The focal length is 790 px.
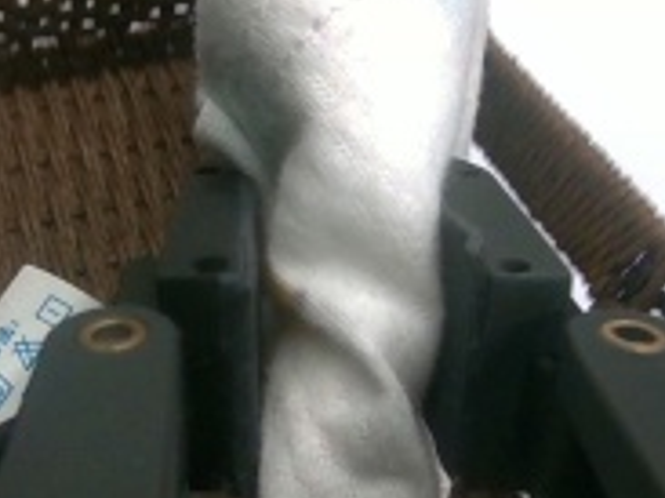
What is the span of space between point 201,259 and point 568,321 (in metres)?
0.039

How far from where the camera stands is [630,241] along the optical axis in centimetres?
20.3

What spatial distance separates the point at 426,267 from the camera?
9.2 cm

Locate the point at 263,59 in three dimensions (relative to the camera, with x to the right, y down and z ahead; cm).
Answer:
(-0.8, -2.2, 9.3)

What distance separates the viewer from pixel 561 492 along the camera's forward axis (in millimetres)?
78

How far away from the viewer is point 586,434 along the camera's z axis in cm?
7.1

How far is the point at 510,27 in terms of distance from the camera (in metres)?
0.447

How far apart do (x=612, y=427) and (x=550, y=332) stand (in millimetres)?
19

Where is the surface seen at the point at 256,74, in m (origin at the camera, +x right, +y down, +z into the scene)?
(-0.009, -0.021, 0.095)

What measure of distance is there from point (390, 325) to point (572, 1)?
441 millimetres

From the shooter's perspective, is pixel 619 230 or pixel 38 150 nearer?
pixel 619 230

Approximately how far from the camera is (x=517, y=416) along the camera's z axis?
87 mm

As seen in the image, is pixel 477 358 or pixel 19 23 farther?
pixel 19 23

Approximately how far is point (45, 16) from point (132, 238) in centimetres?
11.1

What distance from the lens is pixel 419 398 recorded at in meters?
0.093

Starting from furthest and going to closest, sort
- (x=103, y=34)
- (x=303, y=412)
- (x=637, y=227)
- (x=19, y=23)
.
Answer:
(x=103, y=34)
(x=19, y=23)
(x=637, y=227)
(x=303, y=412)

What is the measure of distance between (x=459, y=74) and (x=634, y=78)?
38.0 centimetres

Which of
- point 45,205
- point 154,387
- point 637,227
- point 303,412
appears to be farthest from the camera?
point 45,205

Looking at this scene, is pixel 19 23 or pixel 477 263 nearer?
pixel 477 263

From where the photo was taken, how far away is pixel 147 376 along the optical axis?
0.069 meters

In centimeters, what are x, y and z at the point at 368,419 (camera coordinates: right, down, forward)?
(0.4, 1.9, 8.7)

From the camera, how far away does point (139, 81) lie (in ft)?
1.130

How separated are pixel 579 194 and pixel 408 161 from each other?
0.134 metres
